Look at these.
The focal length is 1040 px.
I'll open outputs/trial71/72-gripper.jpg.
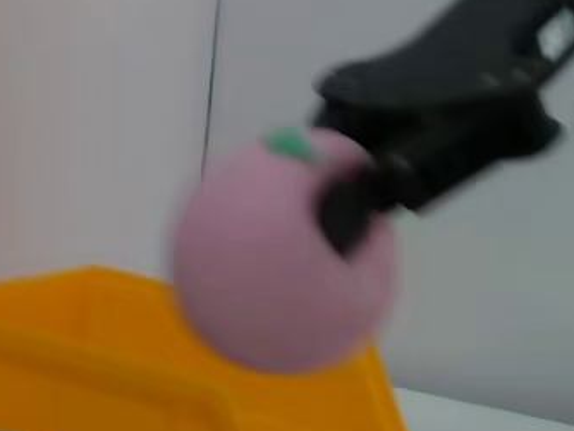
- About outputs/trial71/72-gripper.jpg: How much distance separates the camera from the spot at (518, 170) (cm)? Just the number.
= 84.6
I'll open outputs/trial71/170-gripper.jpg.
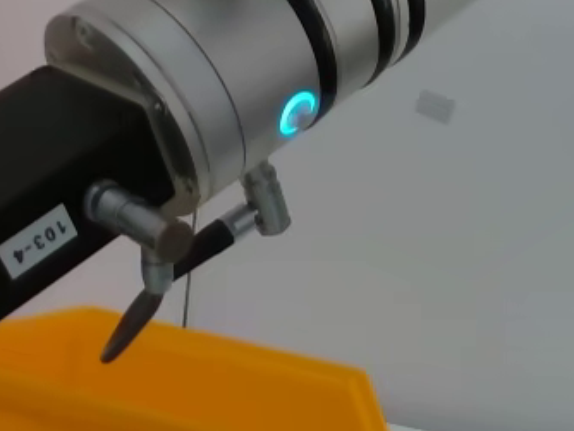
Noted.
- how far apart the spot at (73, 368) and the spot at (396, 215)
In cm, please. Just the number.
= 34.8
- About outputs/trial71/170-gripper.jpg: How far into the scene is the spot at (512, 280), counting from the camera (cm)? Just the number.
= 84.5
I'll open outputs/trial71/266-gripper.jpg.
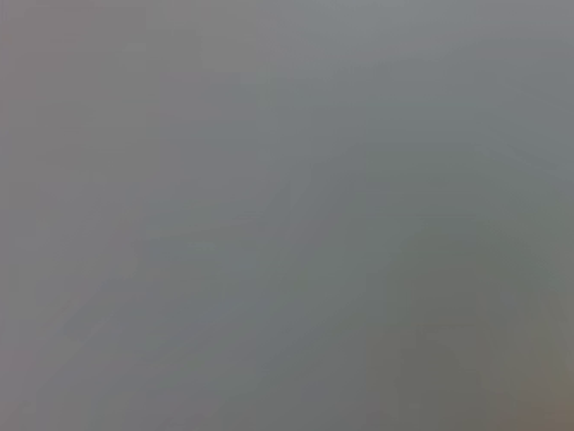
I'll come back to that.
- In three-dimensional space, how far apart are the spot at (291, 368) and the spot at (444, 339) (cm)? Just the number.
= 9.3
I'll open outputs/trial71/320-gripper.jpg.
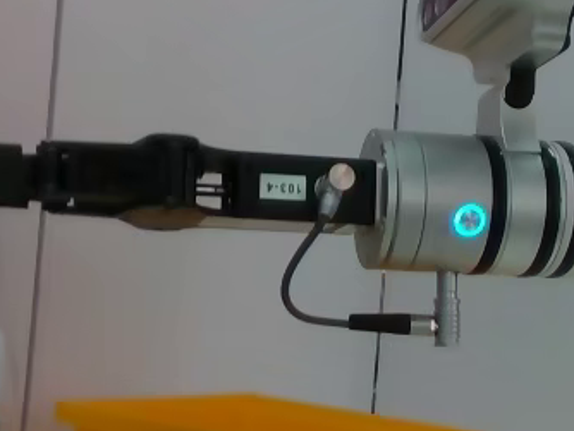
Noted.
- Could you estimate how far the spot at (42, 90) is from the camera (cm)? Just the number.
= 61.5
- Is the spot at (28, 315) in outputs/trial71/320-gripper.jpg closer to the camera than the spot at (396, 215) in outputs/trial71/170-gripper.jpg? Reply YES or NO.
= YES
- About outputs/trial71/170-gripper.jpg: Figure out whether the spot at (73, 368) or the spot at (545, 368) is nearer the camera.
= spot at (73, 368)
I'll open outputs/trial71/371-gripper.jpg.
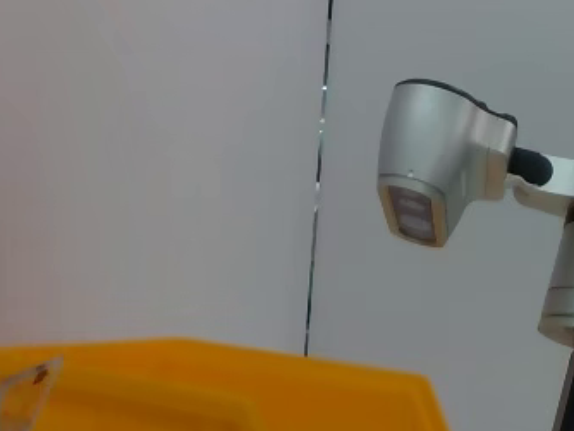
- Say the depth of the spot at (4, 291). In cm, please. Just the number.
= 62.0
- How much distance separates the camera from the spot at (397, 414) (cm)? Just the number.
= 53.0
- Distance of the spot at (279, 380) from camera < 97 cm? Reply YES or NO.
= YES
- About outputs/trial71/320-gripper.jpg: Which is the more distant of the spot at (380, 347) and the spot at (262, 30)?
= spot at (380, 347)
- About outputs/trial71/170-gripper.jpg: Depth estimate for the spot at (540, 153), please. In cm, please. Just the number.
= 83.3
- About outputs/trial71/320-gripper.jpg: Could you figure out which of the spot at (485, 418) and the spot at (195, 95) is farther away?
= spot at (485, 418)
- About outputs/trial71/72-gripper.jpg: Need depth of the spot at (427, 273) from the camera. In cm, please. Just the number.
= 87.4
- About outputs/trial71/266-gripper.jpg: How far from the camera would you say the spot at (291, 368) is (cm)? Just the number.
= 53.4
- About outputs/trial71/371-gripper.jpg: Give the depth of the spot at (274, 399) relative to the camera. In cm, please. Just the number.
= 58.1
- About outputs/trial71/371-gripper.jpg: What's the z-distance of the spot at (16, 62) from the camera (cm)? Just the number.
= 62.2
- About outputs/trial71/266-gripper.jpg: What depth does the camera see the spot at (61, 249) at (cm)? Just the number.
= 49.1
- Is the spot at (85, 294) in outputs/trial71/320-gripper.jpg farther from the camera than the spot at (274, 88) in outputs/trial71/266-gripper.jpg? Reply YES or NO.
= YES
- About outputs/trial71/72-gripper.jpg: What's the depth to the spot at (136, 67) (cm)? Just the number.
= 78.7
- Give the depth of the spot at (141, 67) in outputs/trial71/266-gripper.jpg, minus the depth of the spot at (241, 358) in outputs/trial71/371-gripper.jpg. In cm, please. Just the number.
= -9.4
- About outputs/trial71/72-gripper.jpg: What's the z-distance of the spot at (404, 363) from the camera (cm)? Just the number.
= 88.6
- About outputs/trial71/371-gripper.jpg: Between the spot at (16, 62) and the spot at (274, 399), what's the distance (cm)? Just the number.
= 24.4
